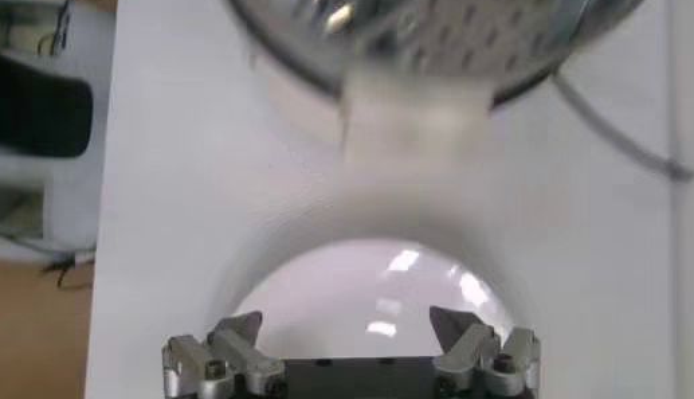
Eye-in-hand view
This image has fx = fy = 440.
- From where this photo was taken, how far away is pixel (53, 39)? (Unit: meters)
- ~0.990 meters
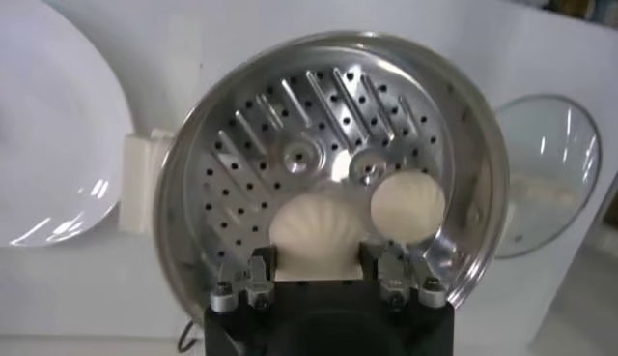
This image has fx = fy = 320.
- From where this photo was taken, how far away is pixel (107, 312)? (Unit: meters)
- ~0.505 meters
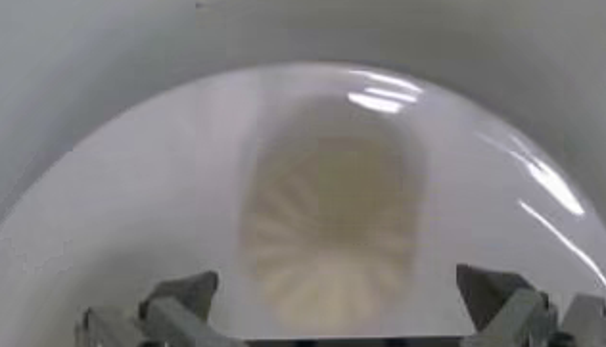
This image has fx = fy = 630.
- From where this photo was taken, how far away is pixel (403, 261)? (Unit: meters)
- ~0.302 meters
